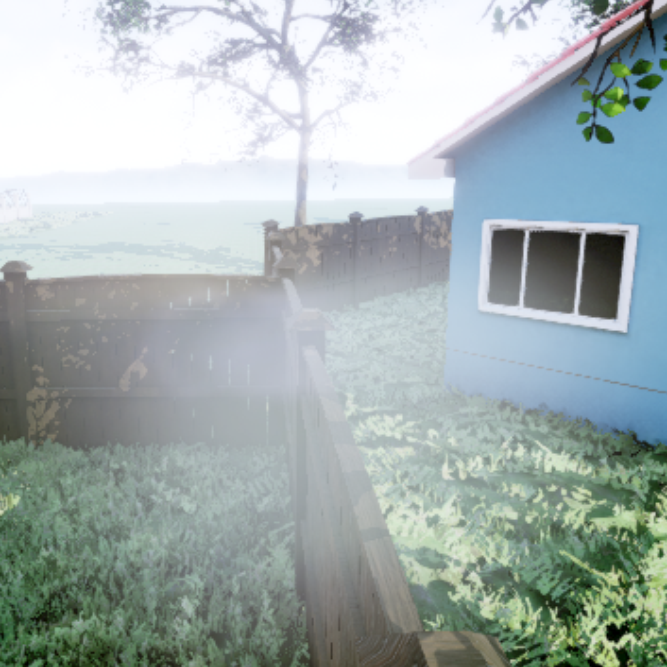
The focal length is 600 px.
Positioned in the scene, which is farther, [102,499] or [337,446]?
[102,499]

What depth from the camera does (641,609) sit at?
211 inches

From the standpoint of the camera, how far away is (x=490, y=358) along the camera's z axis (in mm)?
9853

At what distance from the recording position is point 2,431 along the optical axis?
745 centimetres

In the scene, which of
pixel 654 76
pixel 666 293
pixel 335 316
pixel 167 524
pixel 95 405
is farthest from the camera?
pixel 335 316

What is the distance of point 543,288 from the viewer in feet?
30.1

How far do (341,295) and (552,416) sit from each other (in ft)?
25.0

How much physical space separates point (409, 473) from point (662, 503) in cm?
274

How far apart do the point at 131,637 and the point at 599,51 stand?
832cm

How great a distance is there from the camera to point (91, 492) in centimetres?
649

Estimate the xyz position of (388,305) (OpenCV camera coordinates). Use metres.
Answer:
(1.37, -0.81, 16.90)

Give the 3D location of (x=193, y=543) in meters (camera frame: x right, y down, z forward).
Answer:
(-1.41, 2.06, 5.94)

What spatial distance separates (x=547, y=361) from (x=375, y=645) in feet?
27.6

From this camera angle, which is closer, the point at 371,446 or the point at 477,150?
the point at 371,446

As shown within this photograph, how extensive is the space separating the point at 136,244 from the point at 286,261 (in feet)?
89.3

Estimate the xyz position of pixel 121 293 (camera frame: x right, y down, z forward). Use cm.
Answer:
(-266, -50, 721)

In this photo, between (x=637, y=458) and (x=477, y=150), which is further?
(x=477, y=150)

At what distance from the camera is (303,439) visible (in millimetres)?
4679

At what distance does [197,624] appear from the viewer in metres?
4.76

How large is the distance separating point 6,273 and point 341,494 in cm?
590

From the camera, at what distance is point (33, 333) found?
23.6ft

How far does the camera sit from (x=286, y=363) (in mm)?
7224

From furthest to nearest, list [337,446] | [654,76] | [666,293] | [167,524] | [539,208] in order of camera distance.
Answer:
[539,208] > [666,293] > [167,524] > [654,76] > [337,446]
